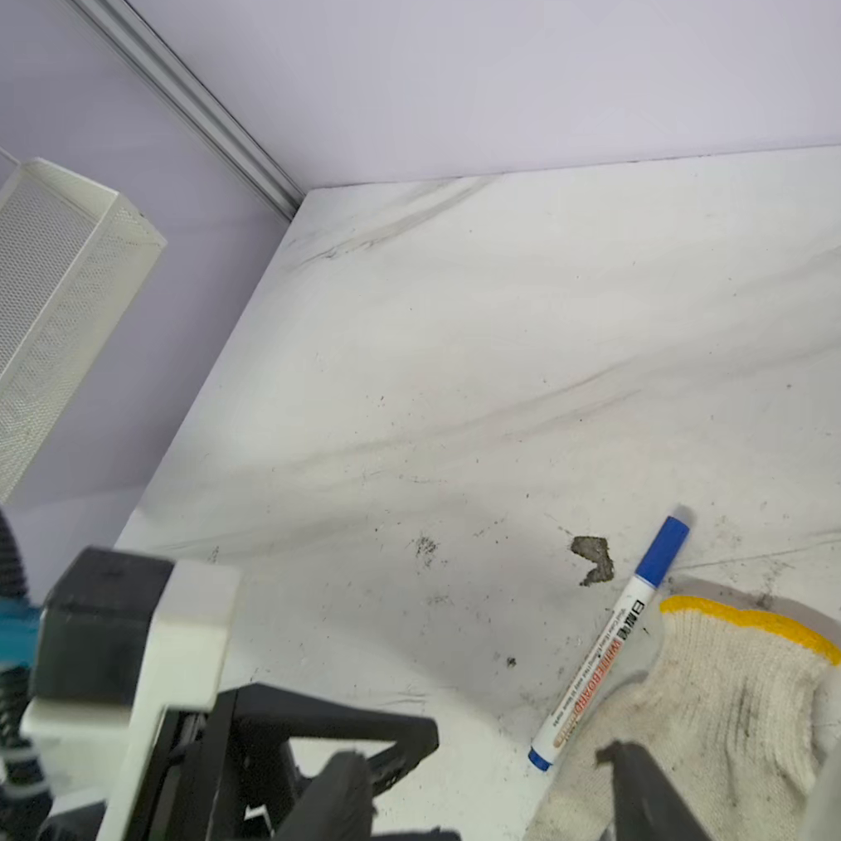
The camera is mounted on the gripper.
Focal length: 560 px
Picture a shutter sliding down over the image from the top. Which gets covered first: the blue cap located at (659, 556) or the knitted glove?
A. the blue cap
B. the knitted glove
A
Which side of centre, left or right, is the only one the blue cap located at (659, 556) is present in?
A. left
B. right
B
